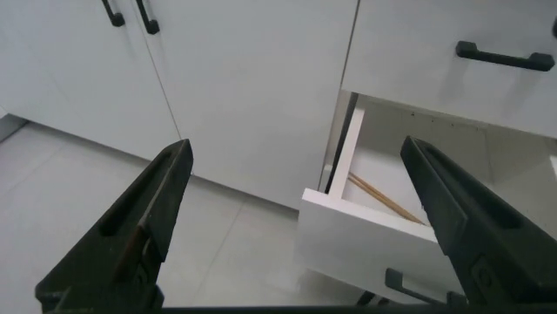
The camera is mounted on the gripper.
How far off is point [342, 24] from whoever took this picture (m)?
It's about 0.403 metres away.

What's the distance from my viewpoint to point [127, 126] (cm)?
I'd say 80.1 centimetres.

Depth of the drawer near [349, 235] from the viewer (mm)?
366 millimetres from the camera.

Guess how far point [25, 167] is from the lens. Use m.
Roughly 1.010 metres from the viewpoint.

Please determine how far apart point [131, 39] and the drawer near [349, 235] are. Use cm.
Roughly 54.7 centimetres in a straight line.

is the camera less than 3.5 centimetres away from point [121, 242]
no

